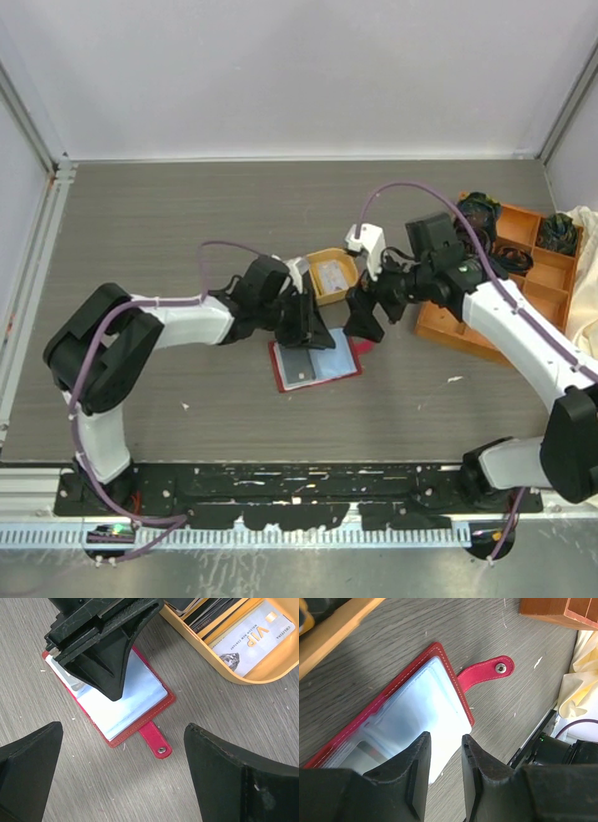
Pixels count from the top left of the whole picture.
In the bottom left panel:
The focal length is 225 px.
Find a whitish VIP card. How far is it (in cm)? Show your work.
Pixel: (253, 635)
Endpoints: (239, 621), (269, 654)
Size in the image = √((269 - 239)² + (654 - 621)²) = 45 px
Actual size ≈ 5.0 cm
Distance = focal length · actual size / size in the image = 225 · 5.0 / 45 = 25.0 cm
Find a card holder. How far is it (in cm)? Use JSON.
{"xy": [137, 697], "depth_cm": 27.4}
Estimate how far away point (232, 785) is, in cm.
8.4
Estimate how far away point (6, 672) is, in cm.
31.5
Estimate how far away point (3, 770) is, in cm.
7.9
